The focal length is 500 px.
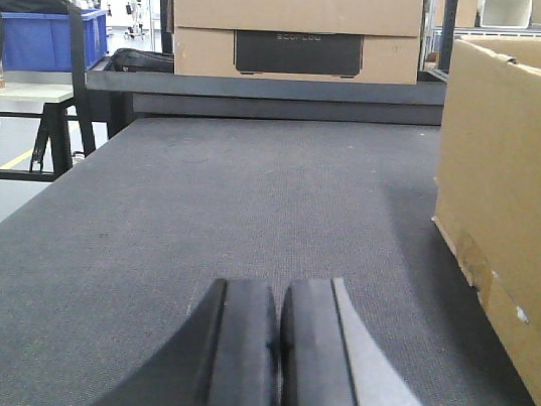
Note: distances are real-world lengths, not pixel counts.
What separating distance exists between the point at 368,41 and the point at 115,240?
2.274 ft

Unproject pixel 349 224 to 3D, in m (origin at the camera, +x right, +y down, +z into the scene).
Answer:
(0.086, 0.023, 0.549)

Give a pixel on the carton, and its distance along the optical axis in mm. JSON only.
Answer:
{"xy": [523, 210], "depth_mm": 318}

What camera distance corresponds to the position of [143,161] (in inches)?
28.62

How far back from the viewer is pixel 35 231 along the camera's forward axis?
51.3 cm

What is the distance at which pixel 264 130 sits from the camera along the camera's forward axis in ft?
2.965

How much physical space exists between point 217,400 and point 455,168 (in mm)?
443

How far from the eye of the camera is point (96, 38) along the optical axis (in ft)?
4.771

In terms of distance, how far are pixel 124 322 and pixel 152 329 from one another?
2.4cm

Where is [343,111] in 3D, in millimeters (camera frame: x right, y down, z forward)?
(146, -185, 994)

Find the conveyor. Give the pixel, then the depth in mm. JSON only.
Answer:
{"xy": [212, 210], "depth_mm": 573}

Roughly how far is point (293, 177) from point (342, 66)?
0.409 meters

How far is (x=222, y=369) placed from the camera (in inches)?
2.95

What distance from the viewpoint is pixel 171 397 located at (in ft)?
0.223

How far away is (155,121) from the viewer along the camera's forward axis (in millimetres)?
934

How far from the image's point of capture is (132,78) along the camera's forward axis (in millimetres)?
954

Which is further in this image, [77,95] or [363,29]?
[77,95]

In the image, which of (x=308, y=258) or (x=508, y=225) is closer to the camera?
(x=508, y=225)

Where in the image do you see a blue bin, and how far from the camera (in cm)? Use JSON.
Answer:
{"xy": [44, 38], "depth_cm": 143.4}

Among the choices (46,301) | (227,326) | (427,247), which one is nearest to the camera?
(227,326)
